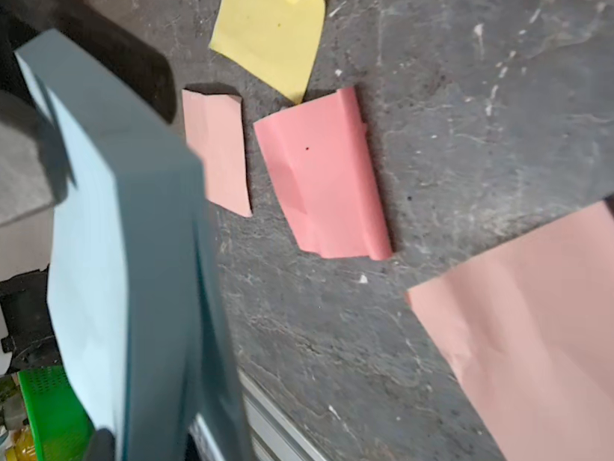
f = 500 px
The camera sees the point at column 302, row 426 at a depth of 36.2 centimeters.
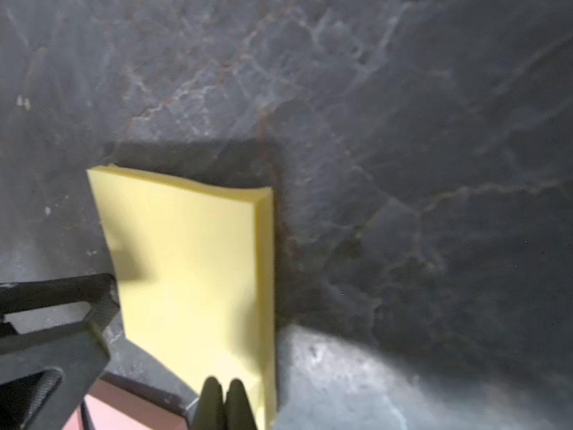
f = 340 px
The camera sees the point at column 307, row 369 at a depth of 11.2 centimeters.
